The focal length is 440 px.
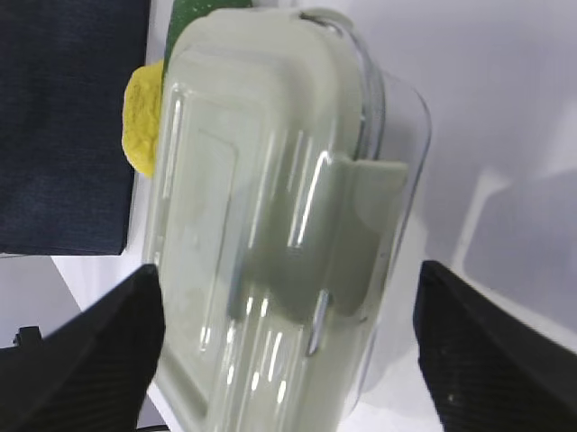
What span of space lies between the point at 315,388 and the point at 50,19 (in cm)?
29.1

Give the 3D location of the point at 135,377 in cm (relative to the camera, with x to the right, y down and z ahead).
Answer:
(-3.5, 4.1, 10.2)

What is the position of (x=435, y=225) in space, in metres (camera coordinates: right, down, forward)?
(0.046, 0.008, 0.140)

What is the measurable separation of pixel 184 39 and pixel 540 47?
0.370 ft

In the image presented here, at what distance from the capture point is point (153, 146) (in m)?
0.243

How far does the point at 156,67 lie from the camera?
250mm

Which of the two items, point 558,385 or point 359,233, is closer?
point 558,385

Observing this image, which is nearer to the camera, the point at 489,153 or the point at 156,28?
the point at 489,153

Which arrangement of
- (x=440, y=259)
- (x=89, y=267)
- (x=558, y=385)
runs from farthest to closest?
(x=89, y=267) > (x=440, y=259) > (x=558, y=385)

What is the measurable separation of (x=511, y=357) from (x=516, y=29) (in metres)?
0.088

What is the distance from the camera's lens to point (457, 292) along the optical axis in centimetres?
10.0

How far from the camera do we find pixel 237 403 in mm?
129

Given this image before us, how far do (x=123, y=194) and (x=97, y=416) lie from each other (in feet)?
0.963

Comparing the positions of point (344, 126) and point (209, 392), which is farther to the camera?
point (209, 392)

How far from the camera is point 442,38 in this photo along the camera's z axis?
0.137m

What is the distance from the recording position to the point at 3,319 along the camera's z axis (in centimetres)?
124.8

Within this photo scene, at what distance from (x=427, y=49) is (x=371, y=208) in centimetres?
6.2

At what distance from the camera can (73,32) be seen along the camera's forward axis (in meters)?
0.302

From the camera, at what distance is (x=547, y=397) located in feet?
0.209

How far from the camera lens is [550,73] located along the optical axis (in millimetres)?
113

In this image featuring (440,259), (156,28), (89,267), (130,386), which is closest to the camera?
(130,386)

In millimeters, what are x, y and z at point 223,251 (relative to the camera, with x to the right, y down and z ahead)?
(-20, 16, 132)

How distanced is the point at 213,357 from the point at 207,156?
6.3cm
